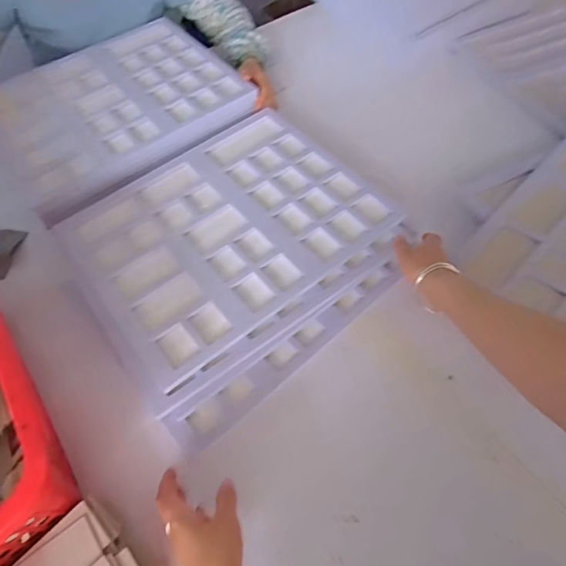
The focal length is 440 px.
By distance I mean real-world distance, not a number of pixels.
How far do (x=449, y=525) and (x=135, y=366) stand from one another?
41.0 cm

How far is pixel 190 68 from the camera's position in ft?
2.77

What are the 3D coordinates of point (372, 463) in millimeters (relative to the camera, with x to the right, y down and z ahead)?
(103, 209, 516)

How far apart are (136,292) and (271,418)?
25.3 centimetres

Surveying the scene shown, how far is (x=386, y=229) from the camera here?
66.4 cm

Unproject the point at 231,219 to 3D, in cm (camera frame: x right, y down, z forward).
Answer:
(-7.9, -9.8, 68.4)

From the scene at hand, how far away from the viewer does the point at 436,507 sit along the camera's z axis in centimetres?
49.4

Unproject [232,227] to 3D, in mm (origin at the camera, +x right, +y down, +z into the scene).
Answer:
(-77, -85, 675)

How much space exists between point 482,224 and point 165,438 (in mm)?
518

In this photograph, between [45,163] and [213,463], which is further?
[45,163]

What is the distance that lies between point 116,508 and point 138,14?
98.1 cm

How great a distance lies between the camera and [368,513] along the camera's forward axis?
0.49 m

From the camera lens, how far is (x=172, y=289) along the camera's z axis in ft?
2.02

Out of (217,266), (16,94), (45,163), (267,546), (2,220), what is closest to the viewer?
(267,546)

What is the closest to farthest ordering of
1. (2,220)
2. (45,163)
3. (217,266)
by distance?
(217,266) → (45,163) → (2,220)

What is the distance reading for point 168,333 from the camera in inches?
22.76

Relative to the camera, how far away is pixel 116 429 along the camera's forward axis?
541mm

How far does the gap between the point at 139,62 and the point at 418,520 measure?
2.939 ft

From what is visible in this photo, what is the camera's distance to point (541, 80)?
846mm

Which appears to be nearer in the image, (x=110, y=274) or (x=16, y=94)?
(x=110, y=274)

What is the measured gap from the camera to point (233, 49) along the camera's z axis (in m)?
0.91

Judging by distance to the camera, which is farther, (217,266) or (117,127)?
(117,127)

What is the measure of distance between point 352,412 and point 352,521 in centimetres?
11.7
